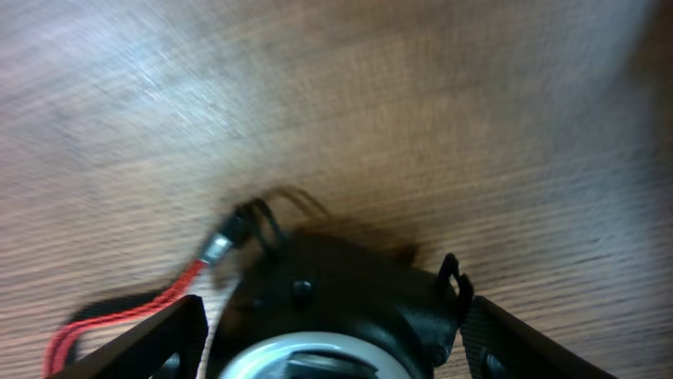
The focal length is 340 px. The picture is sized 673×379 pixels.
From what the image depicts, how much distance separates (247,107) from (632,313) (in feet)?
0.434

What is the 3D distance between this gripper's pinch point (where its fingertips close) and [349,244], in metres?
0.019

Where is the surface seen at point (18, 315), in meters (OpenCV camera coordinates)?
(-0.106, 0.041, 0.112)

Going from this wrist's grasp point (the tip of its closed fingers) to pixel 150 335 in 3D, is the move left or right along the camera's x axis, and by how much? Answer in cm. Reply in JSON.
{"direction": "left", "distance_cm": 3.7}

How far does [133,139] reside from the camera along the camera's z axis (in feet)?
0.298

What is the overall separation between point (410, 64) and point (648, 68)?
0.189ft

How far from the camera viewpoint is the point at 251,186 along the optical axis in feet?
0.310

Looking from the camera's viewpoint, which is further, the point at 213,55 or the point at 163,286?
the point at 163,286

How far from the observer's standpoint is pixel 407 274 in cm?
8.6

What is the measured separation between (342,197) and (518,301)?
0.065 m

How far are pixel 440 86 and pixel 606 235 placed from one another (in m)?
0.066

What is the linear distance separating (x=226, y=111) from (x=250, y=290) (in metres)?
0.045

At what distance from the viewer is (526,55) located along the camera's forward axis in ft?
0.267

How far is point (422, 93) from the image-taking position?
8.5 cm

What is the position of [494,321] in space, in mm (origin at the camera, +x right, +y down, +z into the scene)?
(36, 30, 77)

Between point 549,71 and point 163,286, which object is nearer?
point 549,71

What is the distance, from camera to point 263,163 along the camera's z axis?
0.303 feet

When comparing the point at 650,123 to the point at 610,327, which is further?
the point at 610,327

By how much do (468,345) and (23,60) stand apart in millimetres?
137

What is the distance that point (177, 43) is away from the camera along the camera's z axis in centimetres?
8.2

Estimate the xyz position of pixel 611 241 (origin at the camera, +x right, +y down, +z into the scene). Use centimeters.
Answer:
(8.0, 1.5, 9.8)

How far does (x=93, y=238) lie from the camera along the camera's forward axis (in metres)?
0.101

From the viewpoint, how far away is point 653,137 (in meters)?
0.088

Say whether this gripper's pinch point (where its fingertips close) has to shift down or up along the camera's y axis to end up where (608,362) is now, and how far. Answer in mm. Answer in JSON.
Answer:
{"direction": "down", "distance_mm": 24}

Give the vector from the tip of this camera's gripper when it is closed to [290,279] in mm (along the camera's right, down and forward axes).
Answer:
(-9, -14, -20)
